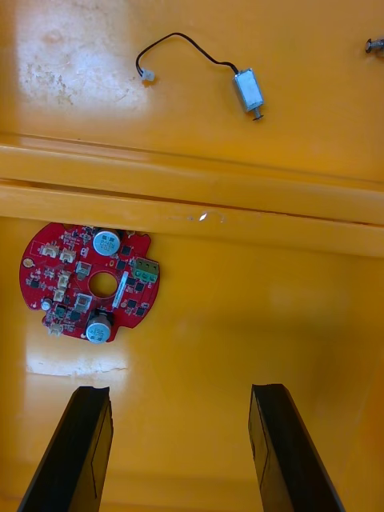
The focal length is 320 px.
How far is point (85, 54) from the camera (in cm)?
18.3
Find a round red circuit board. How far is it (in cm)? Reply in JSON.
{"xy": [88, 282], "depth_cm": 21.2}
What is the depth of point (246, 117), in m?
0.193
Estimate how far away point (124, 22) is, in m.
0.178
